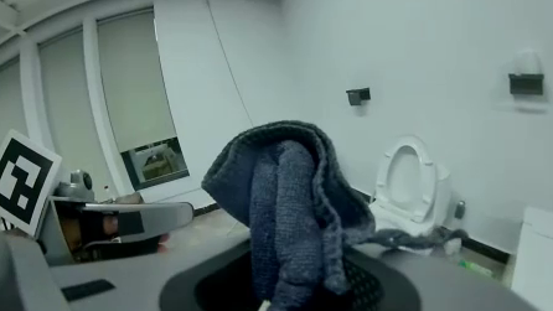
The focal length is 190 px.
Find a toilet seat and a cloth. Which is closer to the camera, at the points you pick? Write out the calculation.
Toilet seat: at (406, 183), depth ≈ 96.4 cm
Cloth: at (277, 177), depth ≈ 9.1 cm
Compare the depths: 9.1 < 96.4
Closer: cloth
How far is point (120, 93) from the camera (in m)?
1.615
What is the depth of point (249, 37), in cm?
209.2
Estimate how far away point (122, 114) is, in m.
1.652
